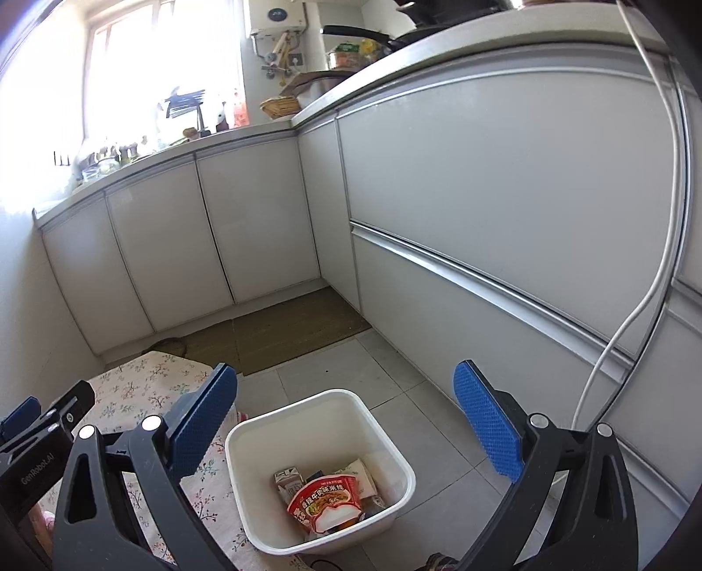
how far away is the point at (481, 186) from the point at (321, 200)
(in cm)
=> 66.4
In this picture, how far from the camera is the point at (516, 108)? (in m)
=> 0.216
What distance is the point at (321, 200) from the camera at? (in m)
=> 0.902
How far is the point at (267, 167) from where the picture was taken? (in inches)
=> 36.4
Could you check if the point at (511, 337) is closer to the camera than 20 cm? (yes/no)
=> No
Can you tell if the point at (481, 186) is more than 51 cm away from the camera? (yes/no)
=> No
